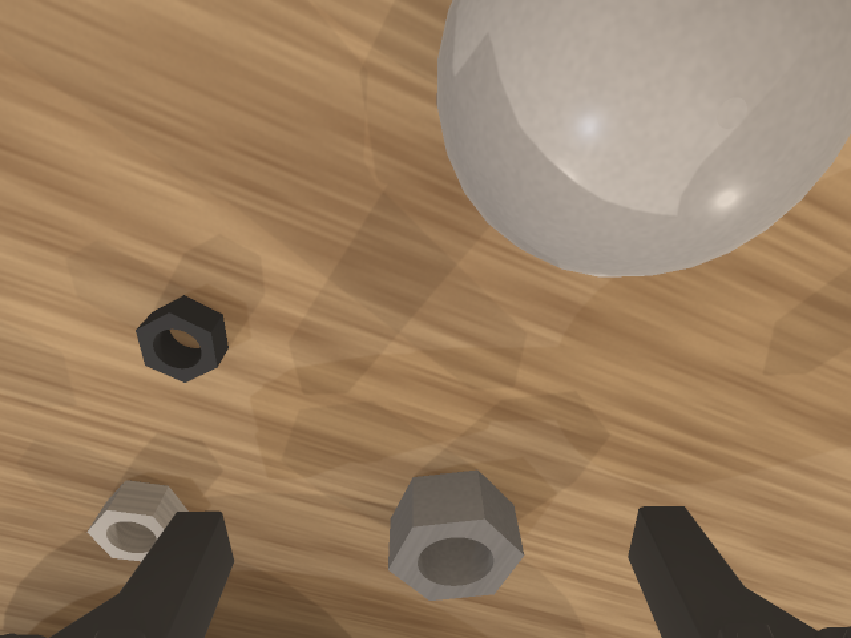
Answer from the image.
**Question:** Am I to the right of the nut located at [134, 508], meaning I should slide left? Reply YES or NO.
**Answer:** YES

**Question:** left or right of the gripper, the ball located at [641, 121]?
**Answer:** Right

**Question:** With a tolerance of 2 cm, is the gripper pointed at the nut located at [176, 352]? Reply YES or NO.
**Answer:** NO

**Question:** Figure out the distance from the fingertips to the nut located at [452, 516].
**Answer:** 0.8 cm

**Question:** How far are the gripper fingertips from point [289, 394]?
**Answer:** 4.0 cm

